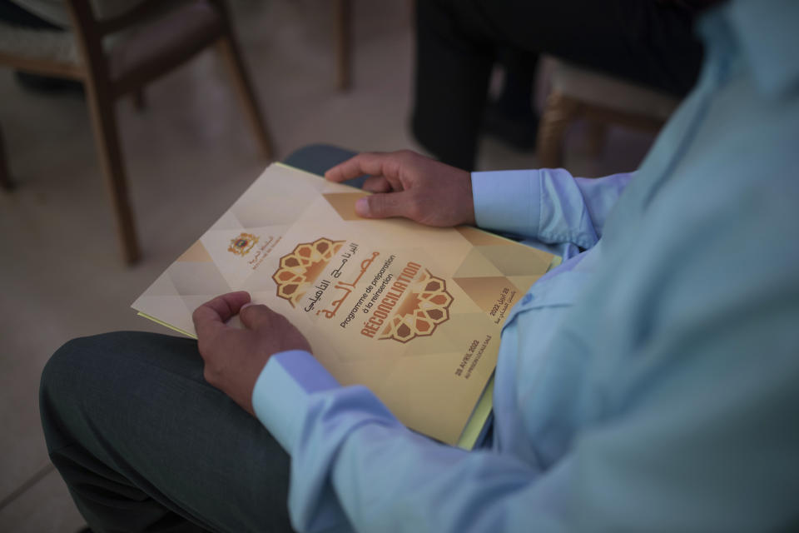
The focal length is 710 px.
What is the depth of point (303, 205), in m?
0.733
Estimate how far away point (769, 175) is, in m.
0.429
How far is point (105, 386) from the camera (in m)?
0.647
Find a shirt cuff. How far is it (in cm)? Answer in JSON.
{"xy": [288, 393], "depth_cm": 56.7}
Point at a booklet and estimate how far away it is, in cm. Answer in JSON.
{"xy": [362, 293], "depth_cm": 66.5}
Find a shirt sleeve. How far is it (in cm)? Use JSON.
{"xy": [547, 203], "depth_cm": 71.9}
